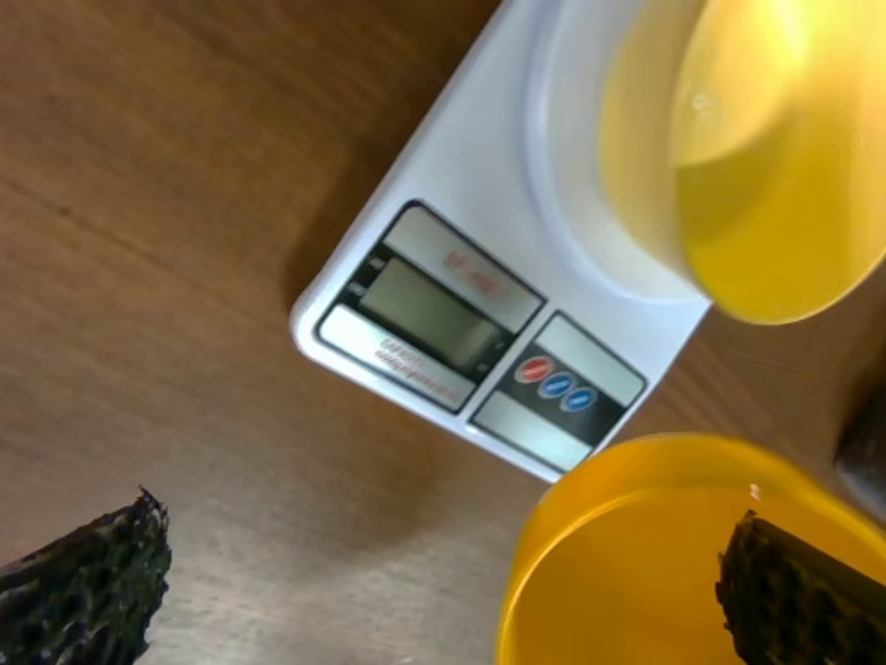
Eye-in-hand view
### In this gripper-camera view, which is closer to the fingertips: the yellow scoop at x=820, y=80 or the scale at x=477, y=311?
scale

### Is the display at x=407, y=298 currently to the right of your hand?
no

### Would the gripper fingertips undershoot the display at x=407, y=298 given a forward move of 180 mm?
no

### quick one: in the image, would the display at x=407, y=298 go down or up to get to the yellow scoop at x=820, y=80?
up

